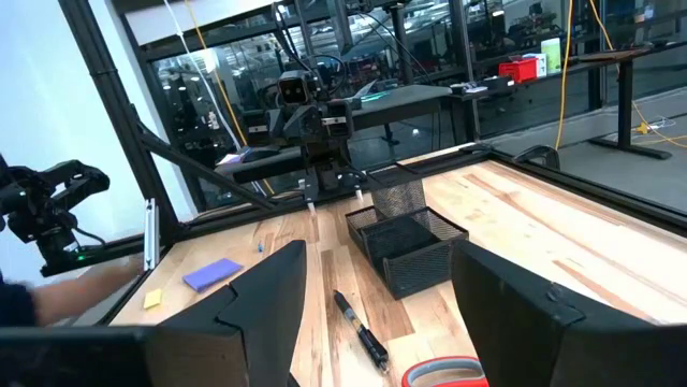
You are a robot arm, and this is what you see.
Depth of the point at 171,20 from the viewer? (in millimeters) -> About 2987 millimeters from the camera.
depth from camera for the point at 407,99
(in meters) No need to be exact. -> Its depth is about 1.09 meters.
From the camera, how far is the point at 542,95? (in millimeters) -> Approximately 3632 millimeters.
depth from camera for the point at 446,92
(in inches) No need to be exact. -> Roughly 41 inches from the viewpoint.
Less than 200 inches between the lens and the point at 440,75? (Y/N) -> Y
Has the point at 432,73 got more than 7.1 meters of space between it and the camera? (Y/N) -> N
